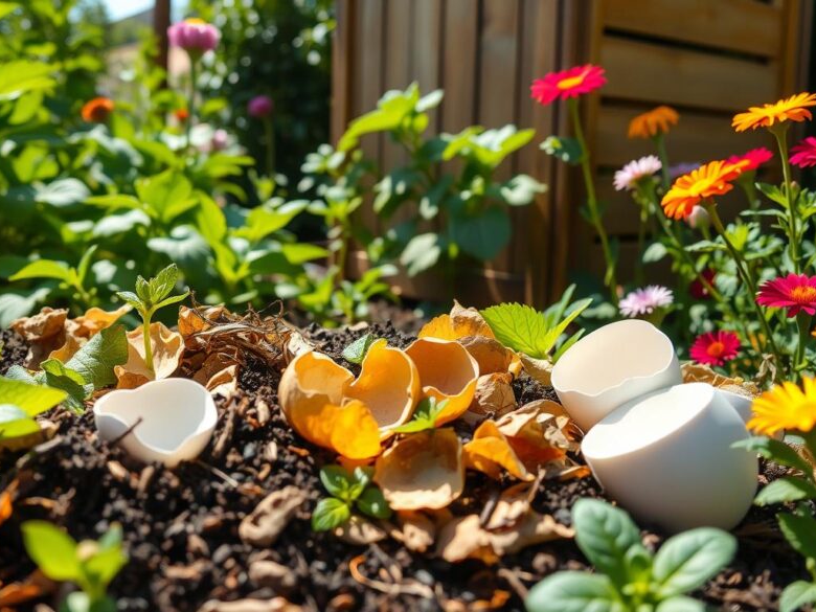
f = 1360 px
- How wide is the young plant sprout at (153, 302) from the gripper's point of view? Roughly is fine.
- Approximately 2 centimetres.
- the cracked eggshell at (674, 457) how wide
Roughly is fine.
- Approximately 4 centimetres.
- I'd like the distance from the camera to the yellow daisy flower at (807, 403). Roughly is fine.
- Approximately 36 centimetres.
